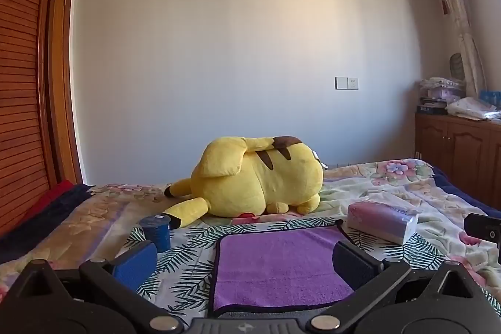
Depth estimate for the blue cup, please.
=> 20.5 inches
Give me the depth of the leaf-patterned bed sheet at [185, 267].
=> 18.9 inches
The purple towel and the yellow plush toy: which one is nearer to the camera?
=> the purple towel
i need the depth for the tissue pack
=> 20.4 inches
